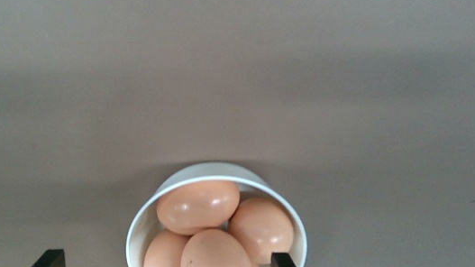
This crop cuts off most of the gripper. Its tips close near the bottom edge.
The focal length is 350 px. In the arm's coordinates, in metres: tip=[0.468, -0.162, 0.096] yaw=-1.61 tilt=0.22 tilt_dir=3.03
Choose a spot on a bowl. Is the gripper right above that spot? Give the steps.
Bowl: at (144, 227)
Spot straight below the gripper: (177, 192)
Gap right in the picture ~ -0.025 m
Gap up in the picture ~ -0.033 m
Picture right, in the arm's axes = (cos(yaw), sin(yaw)) = (cos(-1.61), sin(-1.61)) = (-0.039, -0.999)
Picture up, in the arm's axes = (-sin(yaw), cos(yaw)) = (0.999, -0.039)
Move = gap right * picture right + gap up * picture up = -0.025 * (-0.039, -0.999) + (-0.033) * (0.999, -0.039) = (-0.032, 0.026) m
New position = tip + move = (0.468, -0.162) + (-0.032, 0.026) = (0.436, -0.136) m
Distance to move = sqrt((-0.032)**2 + 0.026**2) = 0.041 m
Lined up (within 0.02 m)? 0.041 >= 0.02, so no
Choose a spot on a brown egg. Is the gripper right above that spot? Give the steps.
Brown egg: at (196, 207)
Spot straight below the gripper: (177, 192)
Gap right in the picture ~ 0.012 m
Gap up in the picture ~ -0.008 m
Picture right, in the arm's axes = (cos(yaw), sin(yaw)) = (cos(-1.61), sin(-1.61)) = (-0.039, -0.999)
Picture up, in the arm's axes = (-sin(yaw), cos(yaw)) = (0.999, -0.039)
Move = gap right * picture right + gap up * picture up = 0.012 * (-0.039, -0.999) + (-0.008) * (0.999, -0.039) = (-0.008, -0.012) m
New position = tip + move = (0.468, -0.162) + (-0.008, -0.012) = (0.460, -0.174) m
Distance to move = sqrt((-0.008)**2 + (-0.012)**2) = 0.014 m
Lined up (within 0.02 m)? 0.014 < 0.02, so yes
